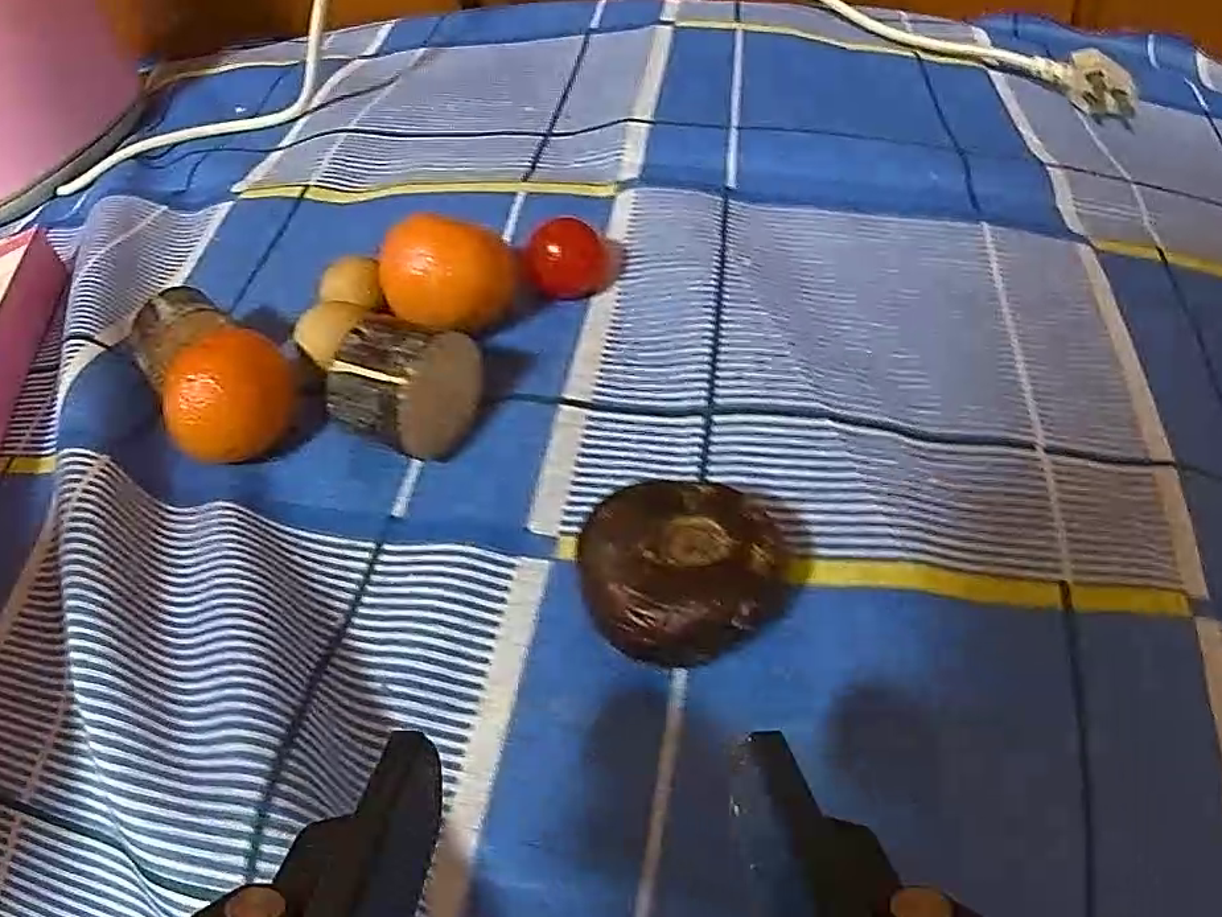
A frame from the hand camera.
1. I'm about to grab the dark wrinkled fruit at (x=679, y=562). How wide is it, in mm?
Around 43 mm, I'd say.
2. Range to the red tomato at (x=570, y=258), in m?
Its depth is about 0.238 m.
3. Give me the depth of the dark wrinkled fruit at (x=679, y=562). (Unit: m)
0.165 m from the camera.
